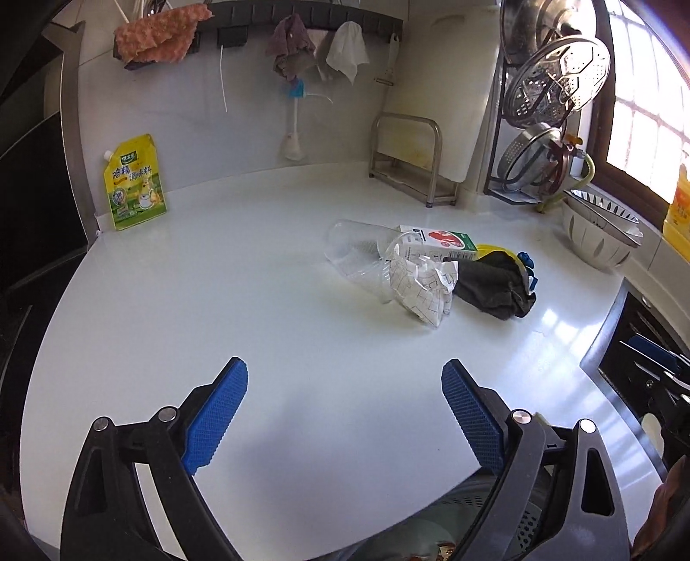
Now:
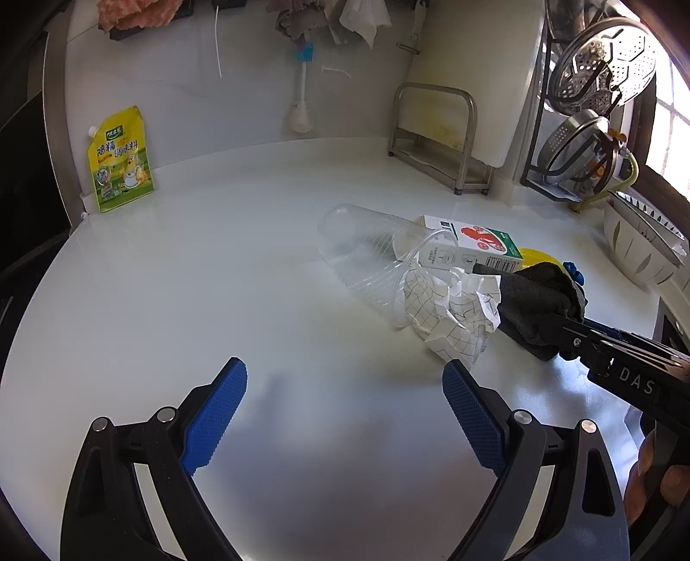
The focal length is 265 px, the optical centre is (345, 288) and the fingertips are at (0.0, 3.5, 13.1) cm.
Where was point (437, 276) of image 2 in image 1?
[408, 261]
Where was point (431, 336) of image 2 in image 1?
[407, 298]
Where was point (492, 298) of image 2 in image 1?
[449, 274]
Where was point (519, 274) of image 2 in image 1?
[477, 261]
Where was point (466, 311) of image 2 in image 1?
[430, 282]
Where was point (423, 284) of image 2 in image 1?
[401, 267]
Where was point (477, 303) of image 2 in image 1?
[436, 276]
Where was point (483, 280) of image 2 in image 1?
[444, 264]
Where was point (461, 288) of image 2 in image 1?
[427, 268]
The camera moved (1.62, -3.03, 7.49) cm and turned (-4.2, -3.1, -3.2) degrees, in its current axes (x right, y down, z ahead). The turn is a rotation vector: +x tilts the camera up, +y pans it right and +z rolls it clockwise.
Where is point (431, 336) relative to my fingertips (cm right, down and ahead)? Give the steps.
Same point in image 1: (407, 298)
Lens distortion: small
With the camera's turn undone = (407, 298) rotated by (4.2, 3.1, 3.2) degrees = (422, 282)
Parallax in y = 282 - 336 = -54 px
Pixels from centre = 282 - 288 = -6 px
Depth = (focal length * move down - pixels from centre * move ahead) / parallax = (265 * (-3.03) - (-6) * 7.49) / (-54) = (-802.95 - (-44.94)) / (-54) = -758.01 / (-54) = 14.0 cm
Right of the camera ~ 4.8 cm
Down from the camera ~ 2.7 cm
From the fingertips = (right, down, depth) - fingertips = (4.8, 2.7, 14.0) - (0.0, 3.5, 13.1) = (4.8, -0.8, 0.9) cm
Would the fingertips close on that exact spot? maybe
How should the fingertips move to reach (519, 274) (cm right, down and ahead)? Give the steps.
Same point in image 1: (477, 261)
Lens distortion: significant, but it mostly cancels in the depth
With the camera's turn undone = (477, 261) rotated by (4.2, 3.1, 3.2) degrees = (499, 248)
Parallax in y = 248 - 274 = -26 px
Pixels from centre = 248 - 288 = -40 px
Depth = (focal length * move down - pixels from centre * move ahead) / parallax = (265 * (-3.03) - (-40) * 7.49) / (-26) = (-802.95 - (-299.6)) / (-26) = -503.35 / (-26) = 19.4 cm
Right of the camera ~ 15.2 cm
Down from the camera ~ -1.2 cm
From the fingertips = (right, down, depth) - fingertips = (15.2, -1.2, 19.4) - (0.0, 3.5, 13.1) = (15.2, -4.7, 6.3) cm
Would the fingertips close on that exact spot? no
